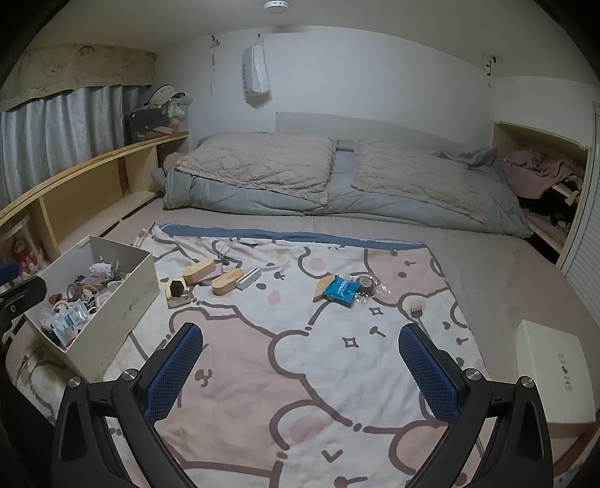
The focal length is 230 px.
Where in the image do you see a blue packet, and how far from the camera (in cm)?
(342, 291), 49.7 cm

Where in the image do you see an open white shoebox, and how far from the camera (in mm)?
(124,297), 348 mm

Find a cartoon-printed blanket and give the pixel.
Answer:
(300, 357)

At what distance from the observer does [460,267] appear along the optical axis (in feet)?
2.07

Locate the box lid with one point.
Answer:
(555, 372)

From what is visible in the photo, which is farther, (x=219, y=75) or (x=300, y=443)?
(x=219, y=75)

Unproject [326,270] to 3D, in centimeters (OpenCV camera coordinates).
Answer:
(6.2, 3.0, 58.6)

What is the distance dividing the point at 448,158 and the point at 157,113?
5.380 feet

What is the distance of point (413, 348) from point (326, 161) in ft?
3.34

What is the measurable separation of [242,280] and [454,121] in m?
1.47

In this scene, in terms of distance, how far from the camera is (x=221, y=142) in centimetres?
98.1

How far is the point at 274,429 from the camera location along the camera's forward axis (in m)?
0.26

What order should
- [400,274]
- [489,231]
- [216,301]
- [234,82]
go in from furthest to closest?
[234,82] → [489,231] → [400,274] → [216,301]

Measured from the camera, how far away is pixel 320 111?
108.2 cm

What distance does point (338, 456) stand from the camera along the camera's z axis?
0.23 metres

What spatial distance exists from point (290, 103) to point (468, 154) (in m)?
1.11

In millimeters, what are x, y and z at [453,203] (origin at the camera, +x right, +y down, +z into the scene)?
(678, -248, 857)

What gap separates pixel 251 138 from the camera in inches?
40.87

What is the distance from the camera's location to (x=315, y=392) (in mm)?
316

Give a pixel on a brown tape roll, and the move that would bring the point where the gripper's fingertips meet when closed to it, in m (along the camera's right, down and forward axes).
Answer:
(363, 282), offset (0.143, 0.020, 0.403)

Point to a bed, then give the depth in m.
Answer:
(338,180), 0.968 m

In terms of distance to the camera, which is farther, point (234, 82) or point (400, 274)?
point (234, 82)

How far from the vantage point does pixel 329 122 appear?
1.10 metres
